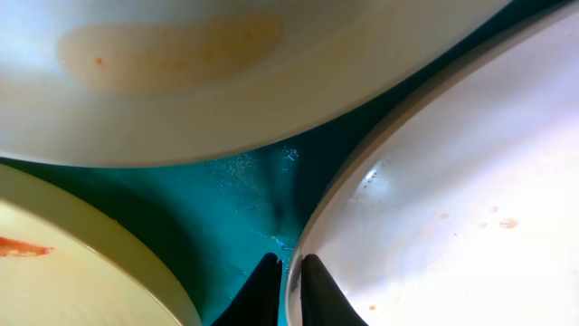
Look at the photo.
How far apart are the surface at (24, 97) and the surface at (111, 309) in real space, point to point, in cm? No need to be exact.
about 10 cm

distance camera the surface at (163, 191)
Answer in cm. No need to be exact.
about 10 cm

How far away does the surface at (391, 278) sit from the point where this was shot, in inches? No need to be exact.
about 4 in

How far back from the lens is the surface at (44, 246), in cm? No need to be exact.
about 10 cm

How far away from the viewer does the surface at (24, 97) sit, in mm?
about 69 mm

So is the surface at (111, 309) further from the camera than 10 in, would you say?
no

